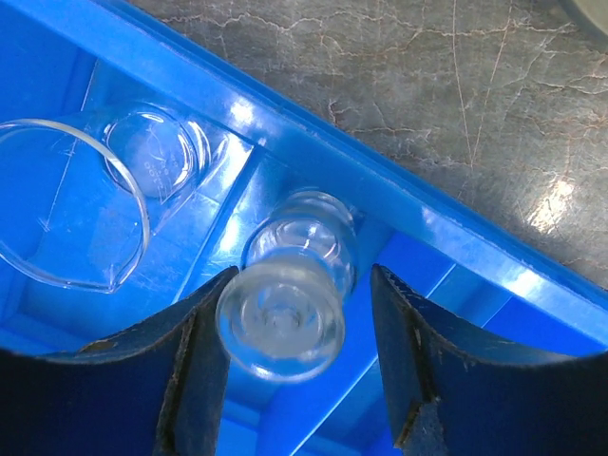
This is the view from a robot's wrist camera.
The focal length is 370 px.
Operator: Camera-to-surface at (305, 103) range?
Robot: 17.4 cm
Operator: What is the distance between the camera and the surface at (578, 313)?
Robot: 11.5 cm
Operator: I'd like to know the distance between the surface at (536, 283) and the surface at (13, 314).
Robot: 26.3 cm
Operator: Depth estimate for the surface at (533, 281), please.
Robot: 11.0 cm
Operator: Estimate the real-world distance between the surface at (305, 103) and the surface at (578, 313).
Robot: 13.5 cm
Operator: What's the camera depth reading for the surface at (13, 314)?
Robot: 21.4 cm
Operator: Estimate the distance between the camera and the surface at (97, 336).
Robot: 22.8 cm
